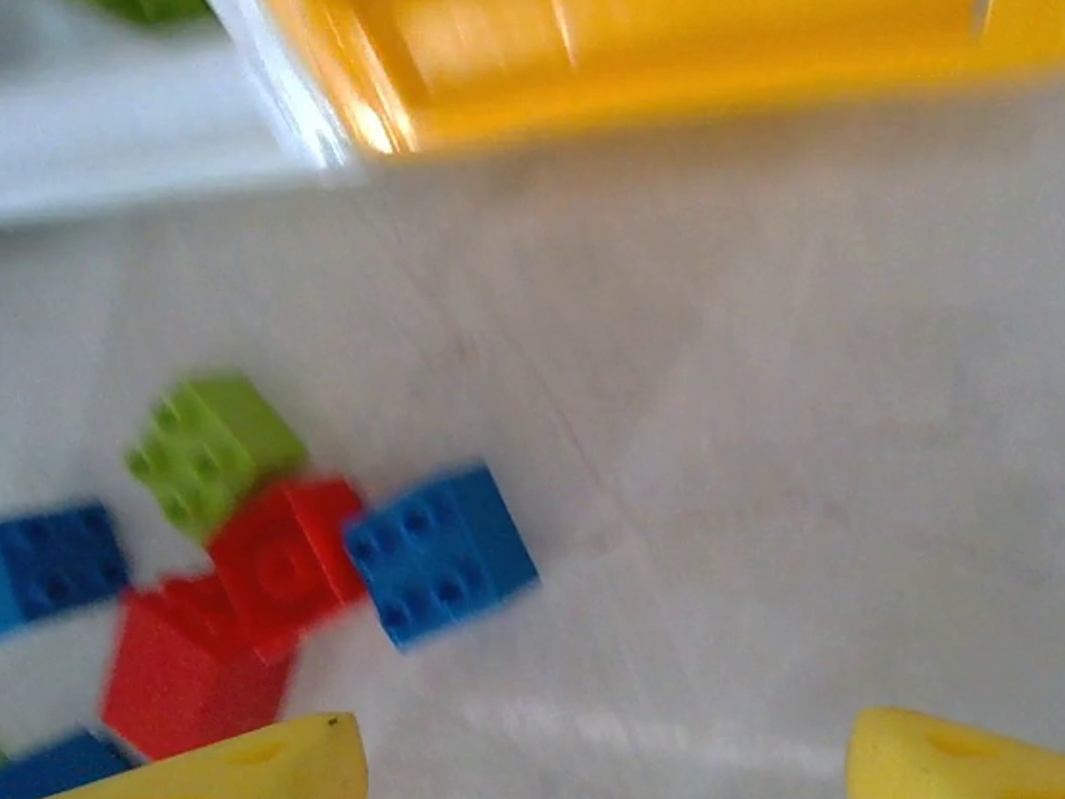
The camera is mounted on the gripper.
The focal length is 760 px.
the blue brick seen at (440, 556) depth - 6 inches
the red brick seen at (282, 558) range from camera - 7 inches
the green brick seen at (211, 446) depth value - 7 inches
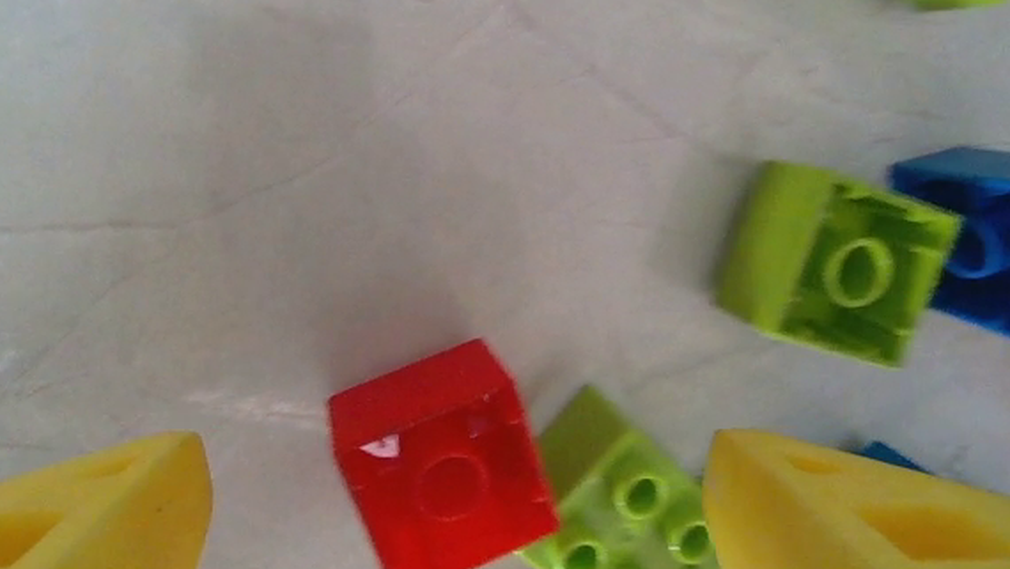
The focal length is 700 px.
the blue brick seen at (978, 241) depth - 5 inches
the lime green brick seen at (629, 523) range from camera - 5 inches
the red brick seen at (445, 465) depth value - 5 inches
